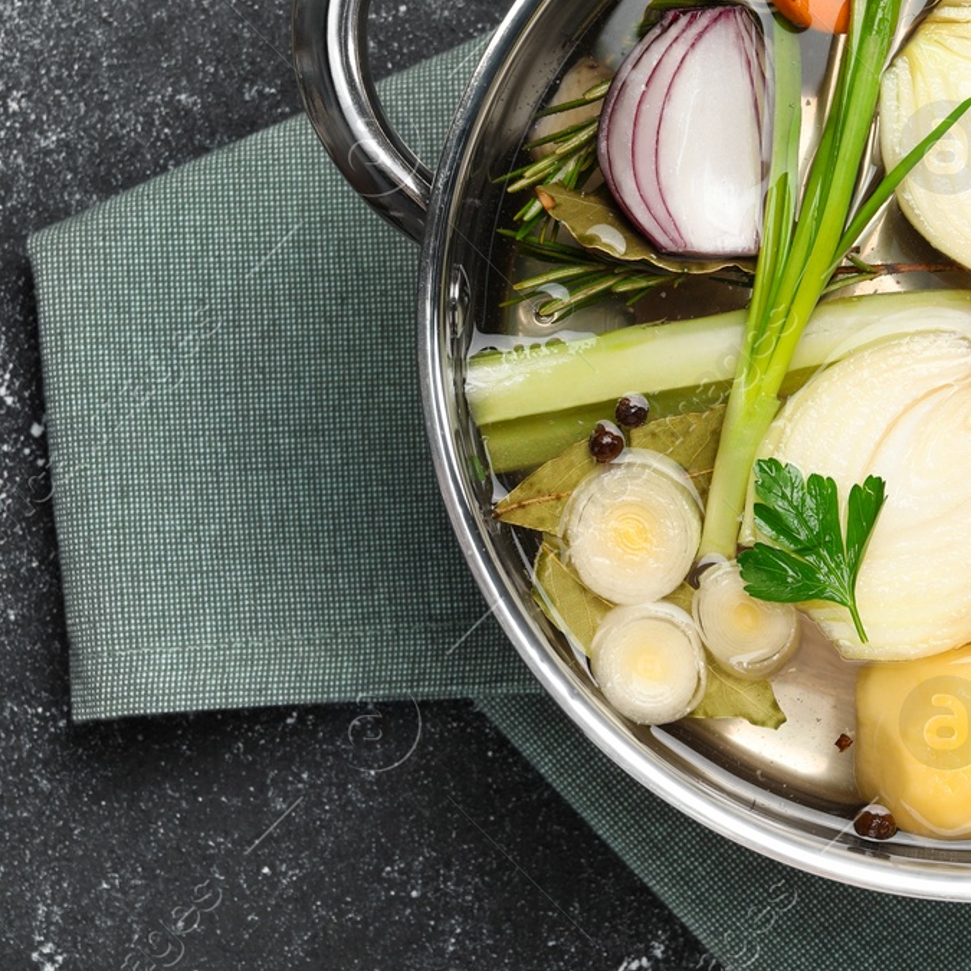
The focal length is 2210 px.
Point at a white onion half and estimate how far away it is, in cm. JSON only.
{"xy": [928, 486], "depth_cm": 47.3}
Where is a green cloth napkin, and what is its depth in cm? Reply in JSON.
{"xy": [376, 593], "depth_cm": 54.2}
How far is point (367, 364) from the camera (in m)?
0.54
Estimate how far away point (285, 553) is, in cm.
54.3
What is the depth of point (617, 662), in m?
0.48
